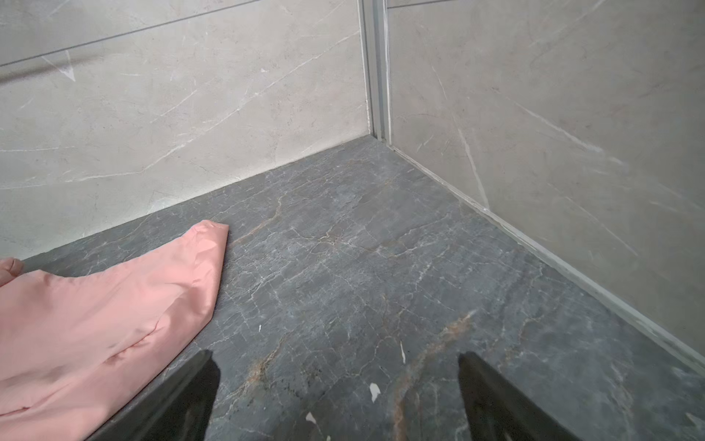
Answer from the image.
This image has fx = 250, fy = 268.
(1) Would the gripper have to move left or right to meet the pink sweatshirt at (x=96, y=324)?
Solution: left
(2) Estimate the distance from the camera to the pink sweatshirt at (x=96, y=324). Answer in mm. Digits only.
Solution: 255
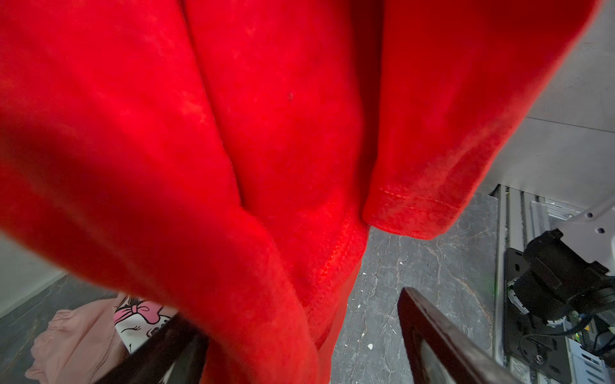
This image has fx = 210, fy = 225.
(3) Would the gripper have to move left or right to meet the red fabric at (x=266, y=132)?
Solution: left
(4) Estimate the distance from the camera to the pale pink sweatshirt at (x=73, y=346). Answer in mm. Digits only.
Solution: 313
